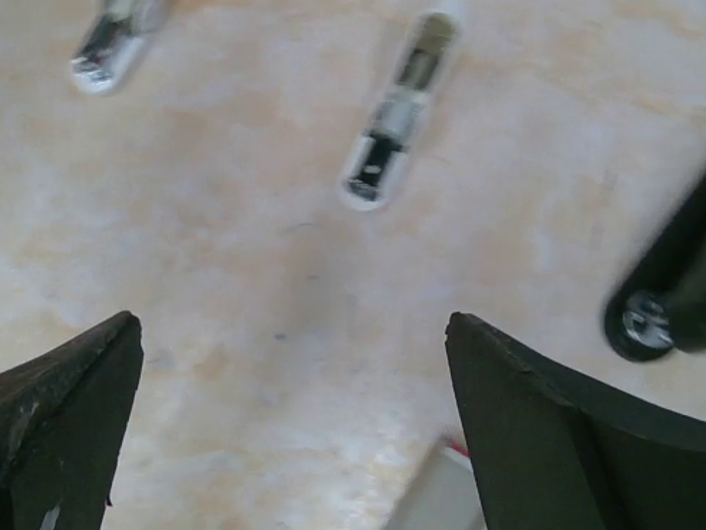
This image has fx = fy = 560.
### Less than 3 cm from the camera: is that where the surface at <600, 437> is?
no

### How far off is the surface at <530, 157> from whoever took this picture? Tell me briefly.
Somewhere near 31.7 cm.

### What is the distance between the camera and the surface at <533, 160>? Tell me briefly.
31.7 cm from the camera.

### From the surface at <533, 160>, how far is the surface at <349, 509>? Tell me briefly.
Around 21.0 cm, point to point.

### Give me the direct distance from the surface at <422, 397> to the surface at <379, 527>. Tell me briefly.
6.8 cm

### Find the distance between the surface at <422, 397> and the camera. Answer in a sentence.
That's 29.6 cm.

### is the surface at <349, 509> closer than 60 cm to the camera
yes

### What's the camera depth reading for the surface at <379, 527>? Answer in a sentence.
Its depth is about 28.7 cm.

